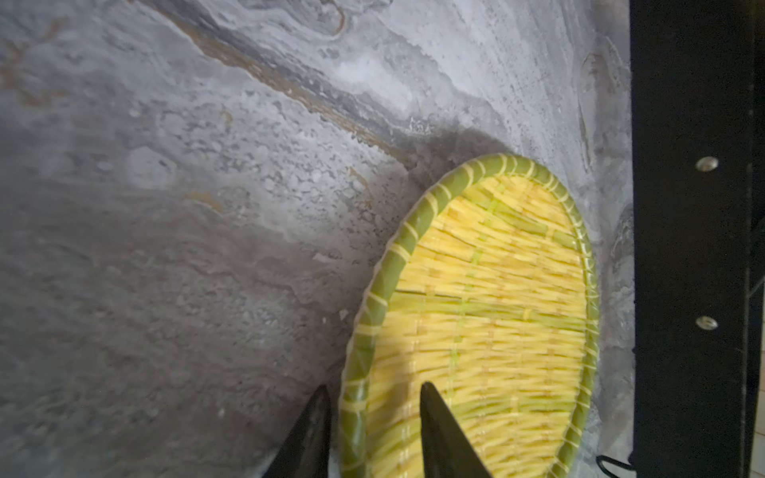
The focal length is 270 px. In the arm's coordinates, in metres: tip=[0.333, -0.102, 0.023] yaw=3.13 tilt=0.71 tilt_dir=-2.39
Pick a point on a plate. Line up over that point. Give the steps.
Plate: at (488, 322)
Spot straight below the gripper: (372, 401)
Error right in the picture ≈ 0.069 m
Error up in the picture ≈ 0.016 m
Picture right, in the arm's axes = (cos(yaw), sin(yaw)) = (cos(3.13), sin(3.13)) = (-1.000, 0.012)
Picture up, in the arm's axes = (-sin(yaw), cos(yaw)) = (-0.012, -1.000)
Move = error right × picture right + error up × picture up = 0.069 × (-1.000, 0.012) + 0.016 × (-0.012, -1.000) = (-0.069, -0.015) m
New position = tip + move = (0.333, -0.102) + (-0.069, -0.015) = (0.264, -0.117) m
Distance to move = √((-0.069)² + (-0.015)²) = 0.071 m
Lined up already (within 0.02 m)? 0.071 ≥ 0.02, so no
